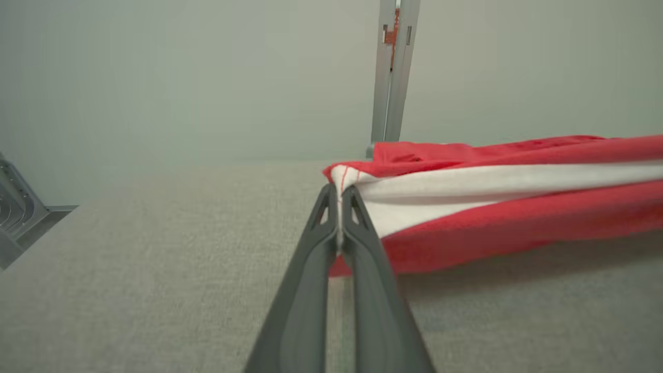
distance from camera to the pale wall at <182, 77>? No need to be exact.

Around 21 inches.

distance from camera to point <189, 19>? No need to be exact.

Around 19 inches.

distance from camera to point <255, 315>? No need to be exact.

Around 6 inches.

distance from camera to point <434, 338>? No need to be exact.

Around 6 inches.

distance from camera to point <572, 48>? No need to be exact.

Around 21 inches.

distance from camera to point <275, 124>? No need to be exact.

Around 24 inches.

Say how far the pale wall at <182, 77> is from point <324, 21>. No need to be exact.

~13 inches

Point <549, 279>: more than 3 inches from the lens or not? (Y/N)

Y.

